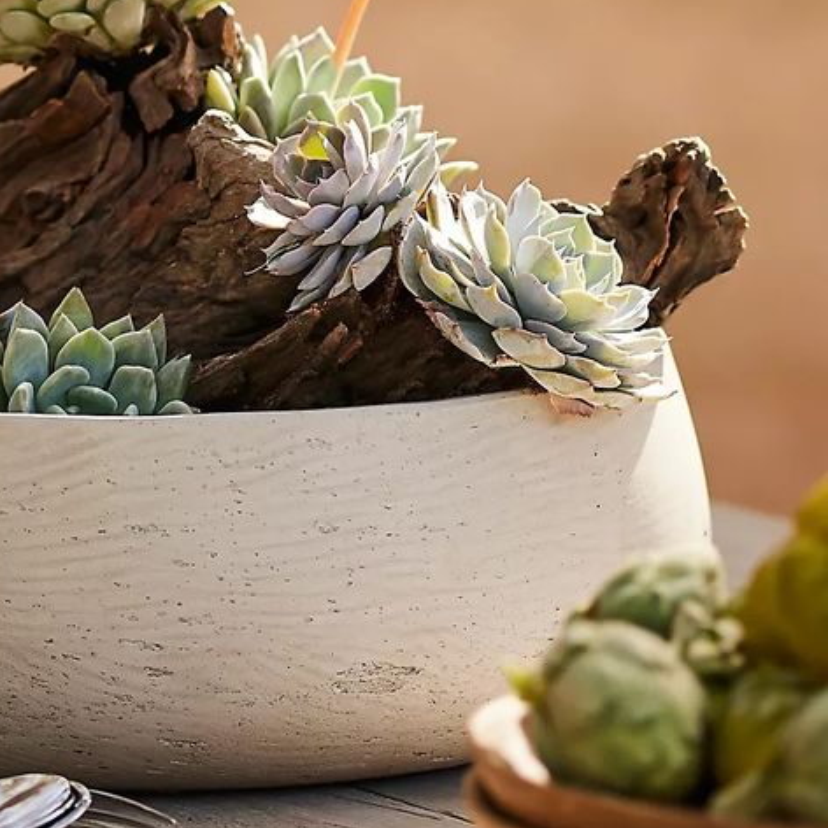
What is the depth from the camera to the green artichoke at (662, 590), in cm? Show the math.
Edge pixels: (592, 621), (705, 553)
Actual size parallel to the image plane ≈ 4.1 cm
Size in the image = sqrt((705 - 592)^2 + (621 - 553)^2) = 132 px
Focal length ≈ 5370 px
Depth = focal length * actual size / size in the image = 5370 * 4.1 / 132 = 166.8 cm
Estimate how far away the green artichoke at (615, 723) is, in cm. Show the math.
Edge pixels: (520, 695), (708, 696)
Actual size parallel to the image plane ≈ 5.7 cm
Size in the image = sqrt((708 - 520)^2 + (696 - 695)^2) = 188 px
Depth = focal length * actual size / size in the image = 5370 * 5.7 / 188 = 162.8 cm
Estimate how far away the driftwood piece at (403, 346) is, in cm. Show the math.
Edge pixels: (202, 410), (725, 182)
Actual size parallel to the image plane ≈ 20.6 cm
Size in the image = sqrt((725 - 202)^2 + (410 - 182)^2) = 571 px
Depth = focal length * actual size / size in the image = 5370 * 20.6 / 571 = 193.7 cm
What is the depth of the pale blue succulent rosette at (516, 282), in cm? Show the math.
Edge pixels: (398, 247), (669, 391)
Actual size parallel to the image plane ≈ 10.9 cm
Size in the image = sqrt((669 - 398)^2 + (391 - 247)^2) = 307 px
Depth = focal length * actual size / size in the image = 5370 * 10.9 / 307 = 190.7 cm
